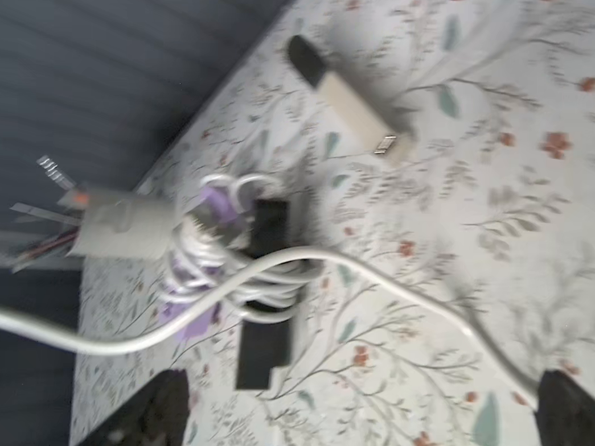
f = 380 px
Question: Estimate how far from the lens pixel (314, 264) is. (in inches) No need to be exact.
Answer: ~15 inches

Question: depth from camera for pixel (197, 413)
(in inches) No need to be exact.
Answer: ~20 inches

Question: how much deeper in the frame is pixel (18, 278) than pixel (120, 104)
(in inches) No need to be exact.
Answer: ~12 inches

